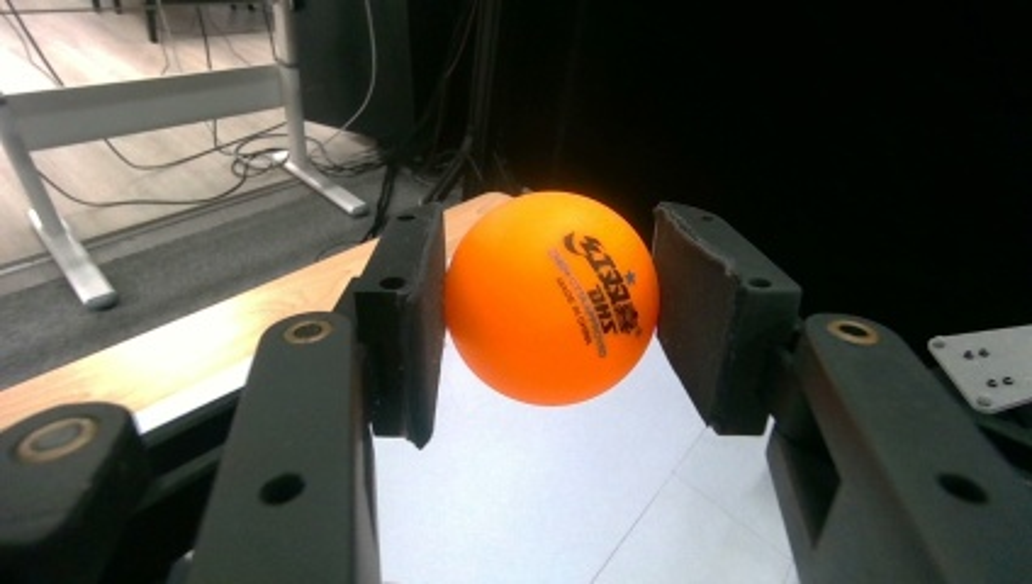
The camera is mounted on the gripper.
width of the orange ball @ (548, 278): 4.4 cm
the orange ball @ (548, 278) distance from viewpoint: 9.9 cm
